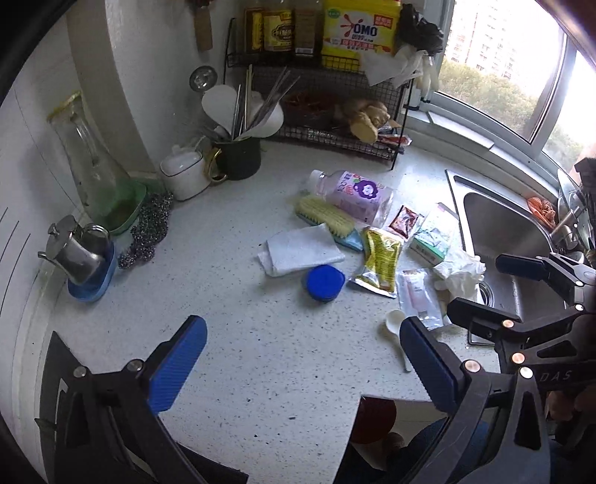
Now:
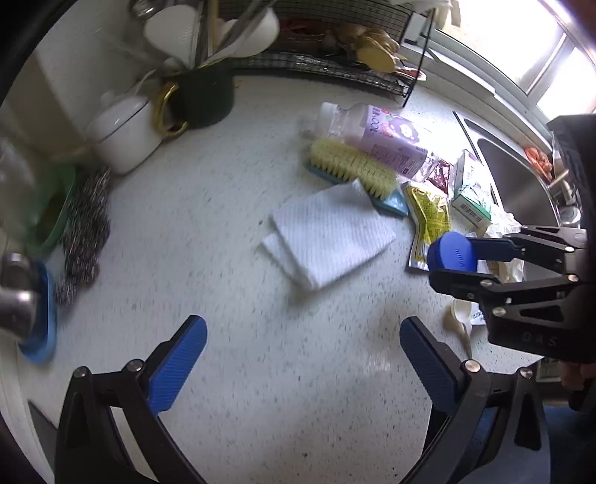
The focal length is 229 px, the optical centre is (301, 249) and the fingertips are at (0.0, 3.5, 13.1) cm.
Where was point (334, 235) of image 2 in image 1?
[302, 256]
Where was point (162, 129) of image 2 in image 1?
[210, 177]
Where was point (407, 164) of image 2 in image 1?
[365, 214]
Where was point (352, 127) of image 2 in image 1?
[329, 187]
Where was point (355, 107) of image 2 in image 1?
[335, 173]
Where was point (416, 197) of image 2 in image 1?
[370, 237]
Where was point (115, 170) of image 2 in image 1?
[176, 197]
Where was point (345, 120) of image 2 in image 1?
[324, 183]
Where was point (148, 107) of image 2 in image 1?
[202, 161]
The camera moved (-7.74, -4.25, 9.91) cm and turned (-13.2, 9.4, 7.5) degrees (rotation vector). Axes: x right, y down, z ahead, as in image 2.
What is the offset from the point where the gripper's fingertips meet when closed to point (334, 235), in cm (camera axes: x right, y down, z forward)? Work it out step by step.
Same point in image 1: (302, 256)
Lens distortion: small
Corrected for the turn = (302, 256) rotated by (13.2, -9.4, -7.5) degrees = (261, 205)
Shift in x = 261 - 334 = -73 px
Pixels from centre = 261 - 301 = -40 px
Depth = (focal length × move right - pixels from centre × move ahead) / shift = (229 × (-7.74) - (-40) × 9.91) / (-73) = (-1772.46 - (-396.4)) / (-73) = -1376.06 / (-73) = 18.9 cm
Right of the camera = (x - centre x) × depth / focal length = (334 - 301) × 18.9 / 229 = 2.7 cm
Down from the camera = (y - centre y) × depth / focal length = (235 - 249) × 18.9 / 229 = -1.2 cm
From the fingertips = (right, down, depth) - fingertips = (2.7, -1.2, 18.9) - (0.0, 3.5, 13.1) = (2.7, -4.7, 5.8) cm
Would the fingertips close on that exact spot? no
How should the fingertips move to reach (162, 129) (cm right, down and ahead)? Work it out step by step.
Same point in image 1: (210, 177)
Lens distortion: too large to triangulate
Estimated depth ≈ 18.5 cm
Right of the camera ≈ -14.8 cm
Down from the camera ≈ -12.7 cm
From the fingertips = (right, down, depth) - fingertips = (-14.8, -12.7, 18.5) - (0.0, 3.5, 13.1) = (-14.8, -16.2, 5.4) cm
Would the fingertips close on that exact spot? no
